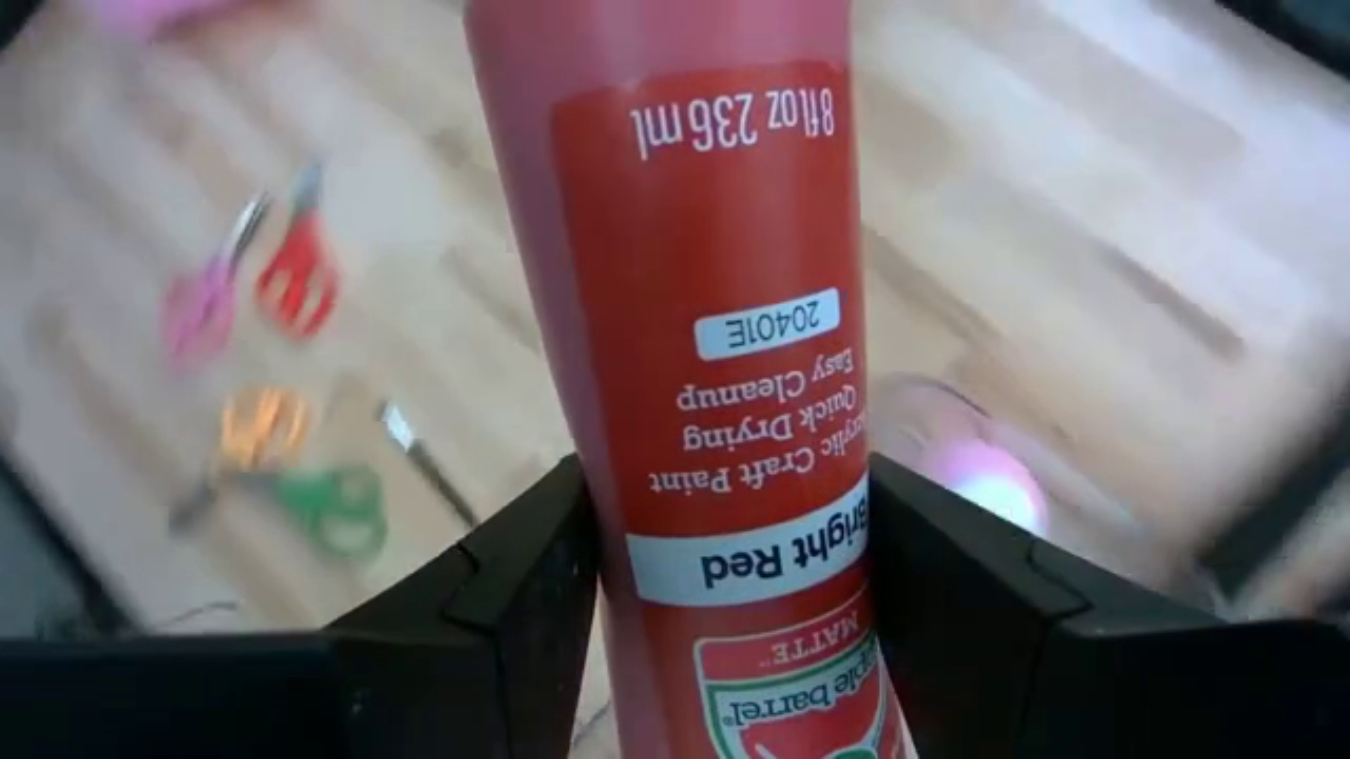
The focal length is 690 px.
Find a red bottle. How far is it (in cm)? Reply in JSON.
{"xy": [667, 104], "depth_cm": 6.9}
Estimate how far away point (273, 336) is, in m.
0.466
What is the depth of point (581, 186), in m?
0.074
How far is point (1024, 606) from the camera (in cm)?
6.5
